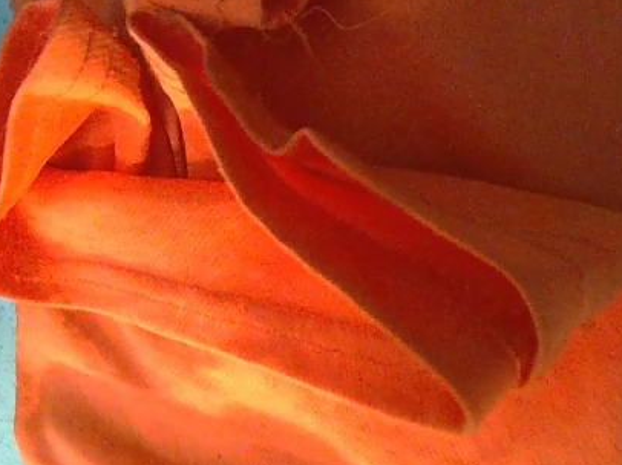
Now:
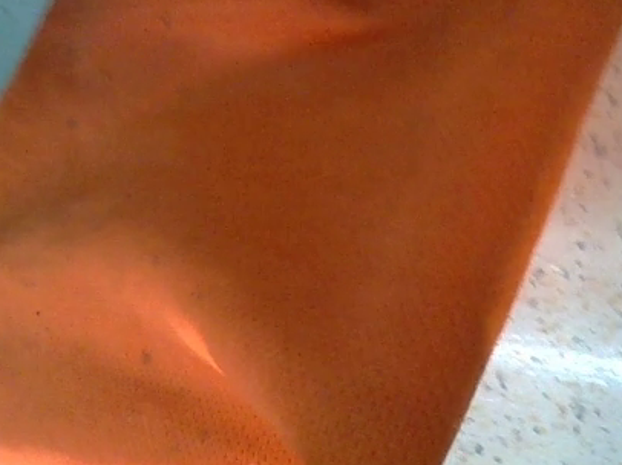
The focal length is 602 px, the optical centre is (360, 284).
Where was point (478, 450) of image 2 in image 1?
out of view
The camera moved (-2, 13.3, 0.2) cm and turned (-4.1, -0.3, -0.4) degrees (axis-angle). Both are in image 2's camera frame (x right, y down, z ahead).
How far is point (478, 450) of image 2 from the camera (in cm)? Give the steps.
Match in image 1: out of view, so can't triangulate
Depth by eye ≈ 21.4 cm
